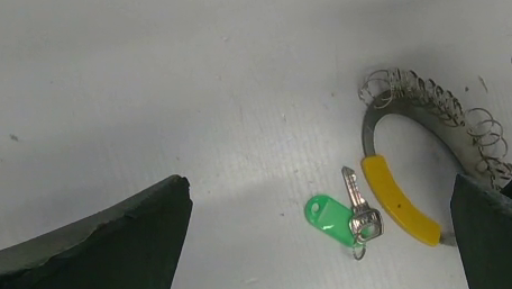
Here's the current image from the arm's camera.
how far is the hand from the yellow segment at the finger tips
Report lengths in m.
0.18 m
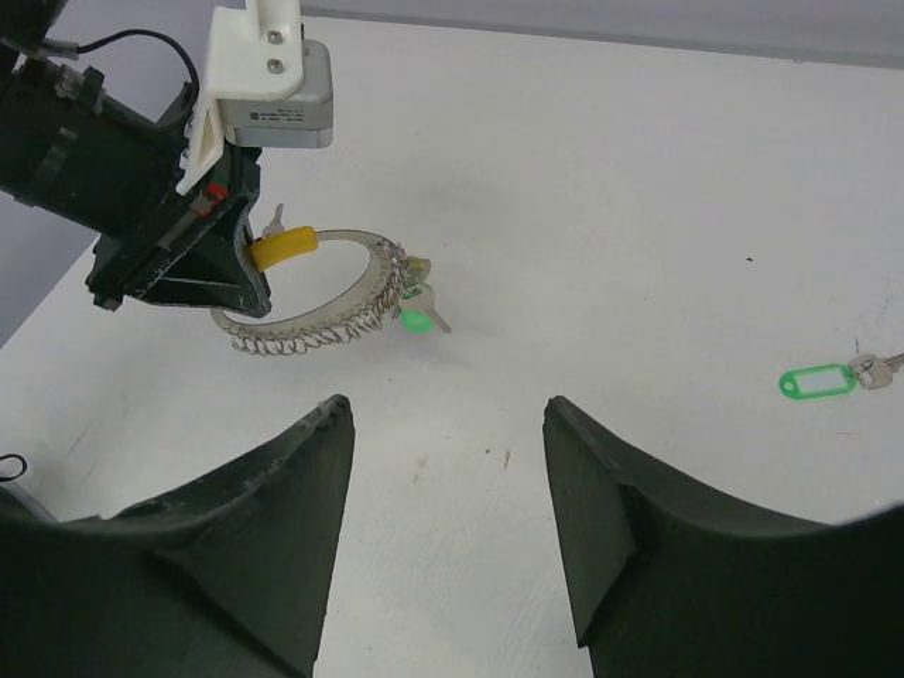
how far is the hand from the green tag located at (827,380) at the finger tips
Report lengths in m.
0.35 m
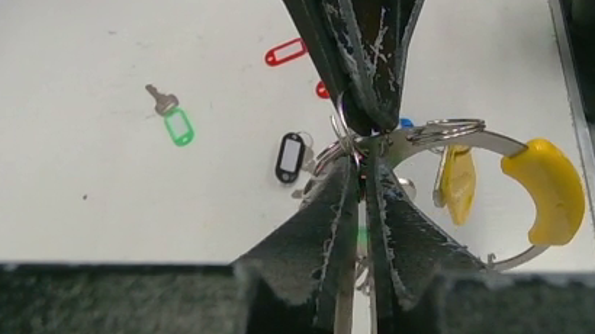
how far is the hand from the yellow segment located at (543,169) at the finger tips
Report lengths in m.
0.06 m
